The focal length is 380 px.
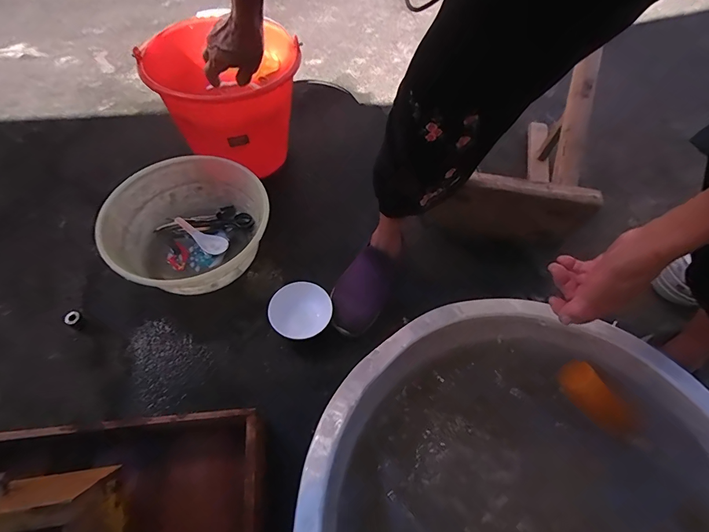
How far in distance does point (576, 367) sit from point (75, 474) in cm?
67.2

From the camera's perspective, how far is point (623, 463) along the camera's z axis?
20.96 inches

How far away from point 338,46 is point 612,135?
36.38 inches

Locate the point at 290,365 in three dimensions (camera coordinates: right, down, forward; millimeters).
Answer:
(-119, 186, 714)

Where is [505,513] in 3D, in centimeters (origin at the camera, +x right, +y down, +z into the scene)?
(19.3, 31.4, 48.9)

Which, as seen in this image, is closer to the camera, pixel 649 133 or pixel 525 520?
pixel 525 520

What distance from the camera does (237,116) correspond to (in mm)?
782

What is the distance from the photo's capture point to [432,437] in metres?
0.538

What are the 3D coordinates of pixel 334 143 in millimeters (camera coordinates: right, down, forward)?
(-56, -343, 1076)

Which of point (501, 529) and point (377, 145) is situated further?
point (377, 145)

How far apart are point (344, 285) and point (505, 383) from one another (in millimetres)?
350

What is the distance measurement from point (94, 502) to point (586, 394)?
636 mm

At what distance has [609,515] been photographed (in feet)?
1.627

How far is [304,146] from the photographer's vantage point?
1047 millimetres

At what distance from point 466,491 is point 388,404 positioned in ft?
0.482

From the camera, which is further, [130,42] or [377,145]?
[130,42]

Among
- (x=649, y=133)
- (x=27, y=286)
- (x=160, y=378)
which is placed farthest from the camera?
(x=649, y=133)

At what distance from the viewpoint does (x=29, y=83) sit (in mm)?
1270

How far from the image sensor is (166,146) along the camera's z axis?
1.166m

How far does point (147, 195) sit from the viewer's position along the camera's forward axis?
833 millimetres

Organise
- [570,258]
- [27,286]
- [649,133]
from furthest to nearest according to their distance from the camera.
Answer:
[649,133] → [27,286] → [570,258]

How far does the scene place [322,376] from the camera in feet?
2.342

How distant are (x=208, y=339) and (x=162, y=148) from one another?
719 millimetres
